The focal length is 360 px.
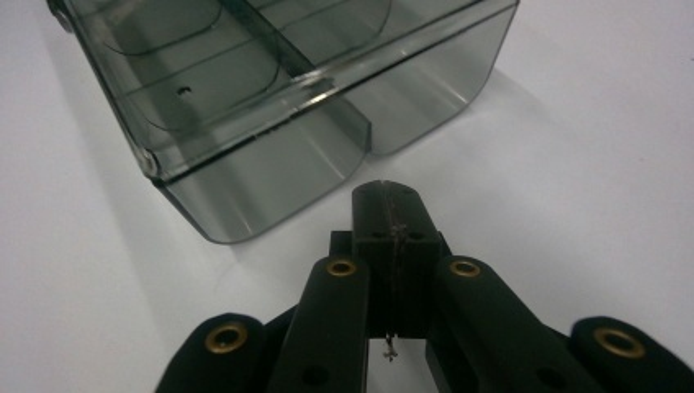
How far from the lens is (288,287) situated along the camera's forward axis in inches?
4.44

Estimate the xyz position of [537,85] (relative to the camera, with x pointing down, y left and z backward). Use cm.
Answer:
(-5.0, -8.5, -15.7)

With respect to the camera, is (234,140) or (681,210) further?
(681,210)

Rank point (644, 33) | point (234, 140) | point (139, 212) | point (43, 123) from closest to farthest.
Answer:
point (234, 140) → point (139, 212) → point (43, 123) → point (644, 33)

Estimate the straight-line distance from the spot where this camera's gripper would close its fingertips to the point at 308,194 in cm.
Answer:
2.5

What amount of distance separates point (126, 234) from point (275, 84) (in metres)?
0.08

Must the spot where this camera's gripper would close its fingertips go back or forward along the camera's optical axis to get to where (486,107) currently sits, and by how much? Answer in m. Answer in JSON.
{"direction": "forward", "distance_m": 0.039}

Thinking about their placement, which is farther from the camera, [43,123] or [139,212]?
[43,123]

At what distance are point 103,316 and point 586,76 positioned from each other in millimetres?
213

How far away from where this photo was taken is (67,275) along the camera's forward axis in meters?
0.12

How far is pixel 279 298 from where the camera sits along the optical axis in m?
0.11

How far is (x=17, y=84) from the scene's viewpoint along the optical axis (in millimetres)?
168

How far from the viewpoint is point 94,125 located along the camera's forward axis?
0.500 ft

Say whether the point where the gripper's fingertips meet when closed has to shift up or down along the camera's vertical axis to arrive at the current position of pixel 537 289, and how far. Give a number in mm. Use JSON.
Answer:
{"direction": "down", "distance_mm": 20}

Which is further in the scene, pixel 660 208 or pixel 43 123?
pixel 43 123

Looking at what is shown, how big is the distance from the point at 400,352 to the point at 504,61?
141 millimetres

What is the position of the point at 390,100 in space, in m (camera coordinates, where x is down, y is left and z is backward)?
(-0.030, -0.014, -0.110)

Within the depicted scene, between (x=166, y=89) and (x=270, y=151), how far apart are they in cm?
9.5

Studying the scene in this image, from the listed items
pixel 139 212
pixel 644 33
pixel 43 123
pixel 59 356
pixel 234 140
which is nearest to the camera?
pixel 234 140

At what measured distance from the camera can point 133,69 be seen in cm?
16.4

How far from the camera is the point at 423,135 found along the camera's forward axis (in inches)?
5.65

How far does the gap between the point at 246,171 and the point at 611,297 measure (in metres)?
0.12

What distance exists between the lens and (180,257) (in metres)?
0.12

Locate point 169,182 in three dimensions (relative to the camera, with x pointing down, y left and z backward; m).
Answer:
(-0.003, 0.040, -0.080)

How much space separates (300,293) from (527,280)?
7.2 centimetres

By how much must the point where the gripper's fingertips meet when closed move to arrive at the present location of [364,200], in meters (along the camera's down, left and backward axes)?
(-0.007, 0.004, 0.020)

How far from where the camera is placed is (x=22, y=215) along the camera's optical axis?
0.13m
